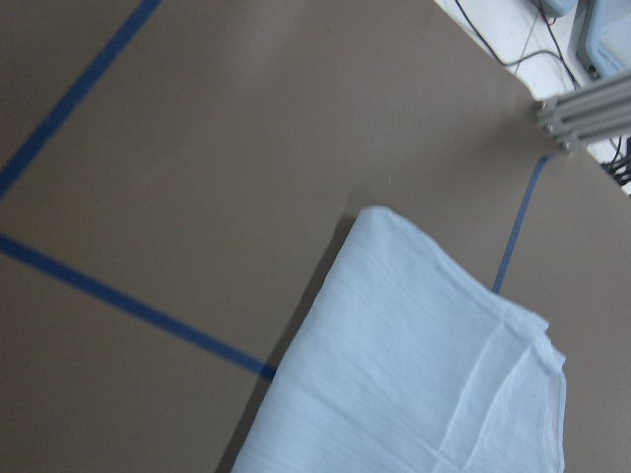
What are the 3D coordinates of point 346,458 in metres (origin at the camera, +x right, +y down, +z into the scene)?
(0.024, 0.172, 0.359)

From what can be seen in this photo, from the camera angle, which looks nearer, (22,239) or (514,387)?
(22,239)

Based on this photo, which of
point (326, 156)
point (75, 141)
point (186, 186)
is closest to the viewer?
point (75, 141)

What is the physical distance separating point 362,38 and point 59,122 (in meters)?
0.261

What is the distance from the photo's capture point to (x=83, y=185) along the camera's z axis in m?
0.295

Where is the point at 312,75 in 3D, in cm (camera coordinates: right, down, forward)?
(-0.3, -13.7, 38.4)

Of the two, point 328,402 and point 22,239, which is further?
point 328,402

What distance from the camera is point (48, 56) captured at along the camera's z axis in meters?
0.292

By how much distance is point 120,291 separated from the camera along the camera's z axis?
298 mm

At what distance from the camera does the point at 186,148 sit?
0.328m

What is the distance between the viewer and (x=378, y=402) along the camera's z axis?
378 mm

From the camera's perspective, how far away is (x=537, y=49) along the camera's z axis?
701 millimetres

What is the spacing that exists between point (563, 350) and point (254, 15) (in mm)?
458

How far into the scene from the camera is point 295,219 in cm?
36.3

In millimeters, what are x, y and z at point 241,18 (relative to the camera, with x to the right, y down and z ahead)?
(-59, -173, 359)

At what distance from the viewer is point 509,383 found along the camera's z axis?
1.480 feet

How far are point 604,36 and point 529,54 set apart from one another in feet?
0.565

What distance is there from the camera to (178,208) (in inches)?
12.65

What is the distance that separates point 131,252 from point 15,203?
2.85 inches

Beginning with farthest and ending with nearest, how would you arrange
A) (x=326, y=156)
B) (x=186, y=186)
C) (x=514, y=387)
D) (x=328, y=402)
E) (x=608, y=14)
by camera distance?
1. (x=608, y=14)
2. (x=514, y=387)
3. (x=326, y=156)
4. (x=328, y=402)
5. (x=186, y=186)

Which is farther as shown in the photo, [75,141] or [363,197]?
[363,197]

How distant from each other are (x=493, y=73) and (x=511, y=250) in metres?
0.191

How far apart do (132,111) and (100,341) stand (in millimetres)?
154
